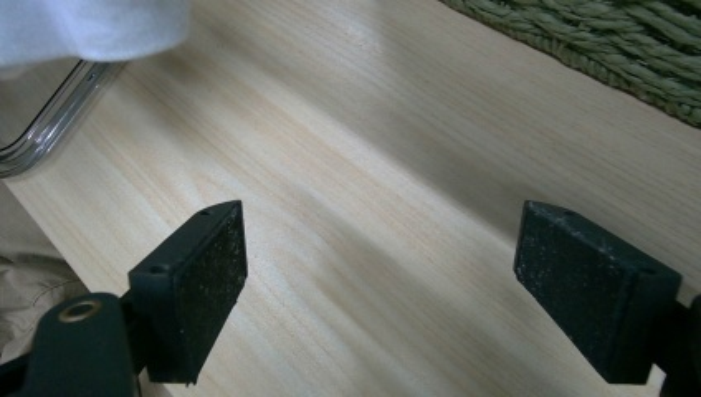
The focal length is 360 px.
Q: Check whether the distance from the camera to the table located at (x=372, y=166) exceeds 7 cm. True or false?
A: True.
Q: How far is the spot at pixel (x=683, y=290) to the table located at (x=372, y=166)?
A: ~9.9 cm.
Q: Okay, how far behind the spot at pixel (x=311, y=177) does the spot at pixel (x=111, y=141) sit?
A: ~2.6 cm.
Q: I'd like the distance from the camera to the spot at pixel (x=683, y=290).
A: ~10.2 cm.
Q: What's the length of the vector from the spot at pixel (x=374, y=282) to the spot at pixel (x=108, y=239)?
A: ~11.4 cm.
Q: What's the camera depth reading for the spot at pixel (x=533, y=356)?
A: ~10.7 cm.
